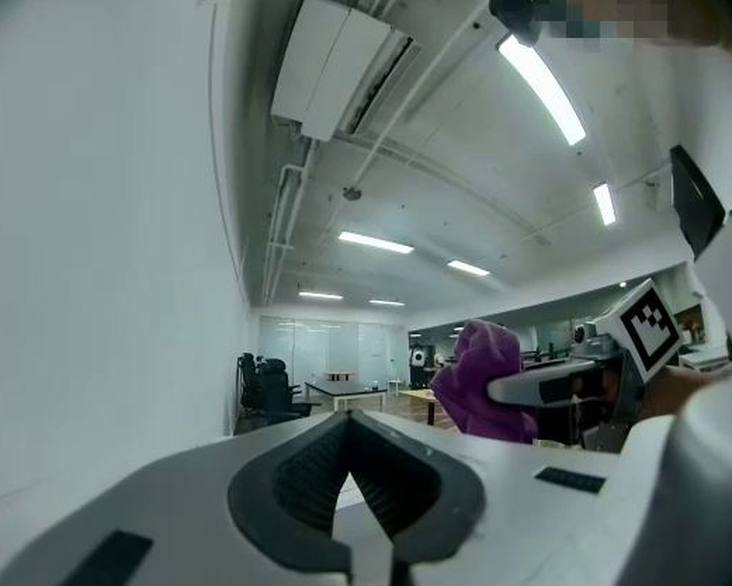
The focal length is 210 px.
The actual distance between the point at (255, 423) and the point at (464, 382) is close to 162.4 inches.
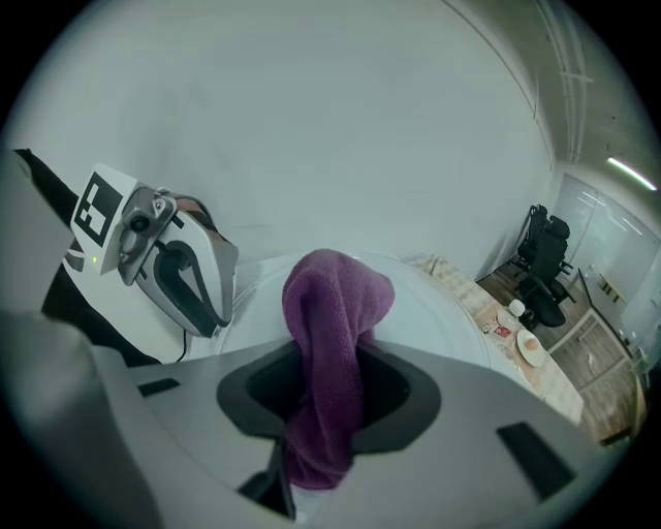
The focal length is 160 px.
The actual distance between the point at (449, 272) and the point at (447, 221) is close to 13.7 inches.
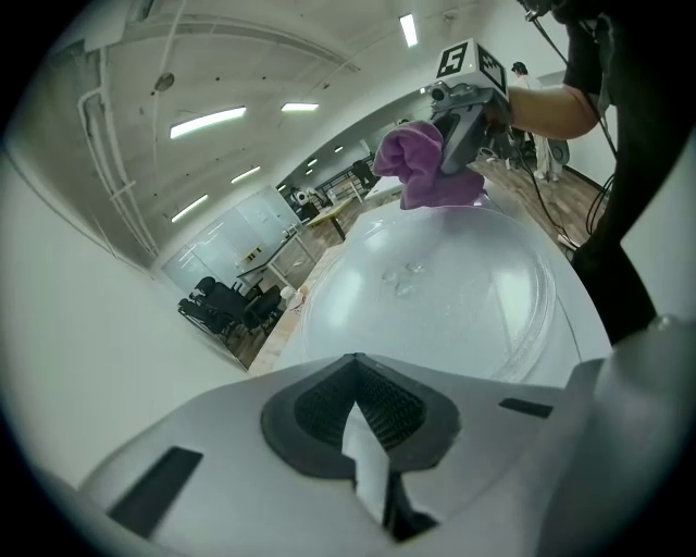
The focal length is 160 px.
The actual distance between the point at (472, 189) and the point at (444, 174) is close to 1.7 inches.
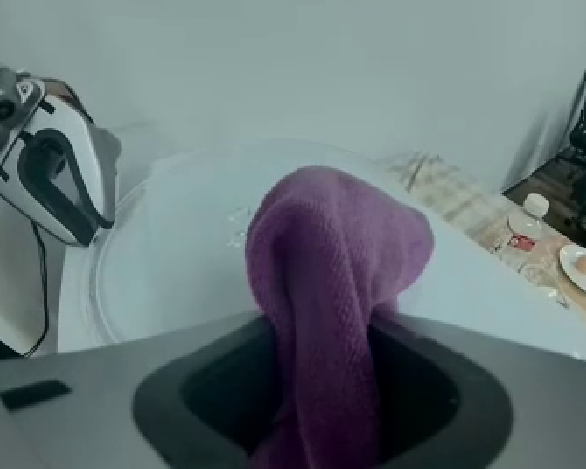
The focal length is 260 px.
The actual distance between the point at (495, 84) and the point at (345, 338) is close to 56.6 inches.
